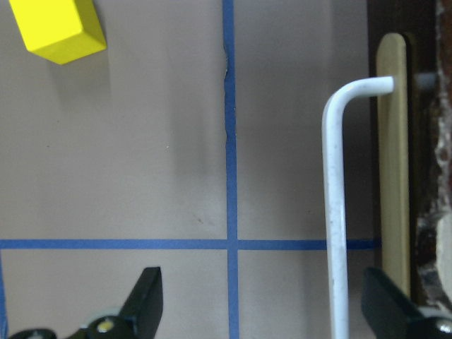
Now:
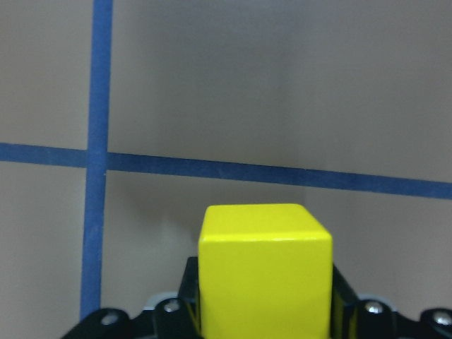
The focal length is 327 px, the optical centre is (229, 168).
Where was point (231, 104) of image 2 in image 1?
out of view
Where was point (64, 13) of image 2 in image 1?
out of view
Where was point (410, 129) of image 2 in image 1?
out of view
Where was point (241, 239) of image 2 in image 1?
out of view
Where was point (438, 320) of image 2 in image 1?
on the gripper
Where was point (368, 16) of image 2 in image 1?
out of view
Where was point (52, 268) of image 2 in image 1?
out of view
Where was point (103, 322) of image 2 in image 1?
on the gripper
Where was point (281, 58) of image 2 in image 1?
out of view
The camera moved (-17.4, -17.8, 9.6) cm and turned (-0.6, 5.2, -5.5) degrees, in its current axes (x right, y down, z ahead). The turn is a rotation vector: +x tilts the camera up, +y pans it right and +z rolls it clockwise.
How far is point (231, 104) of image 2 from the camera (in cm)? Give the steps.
Same point in image 1: out of view, so can't triangulate
Depth ≈ 18.8 cm
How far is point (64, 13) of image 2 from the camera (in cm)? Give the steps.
Same point in image 1: out of view, so can't triangulate
Depth ≈ 17.9 cm
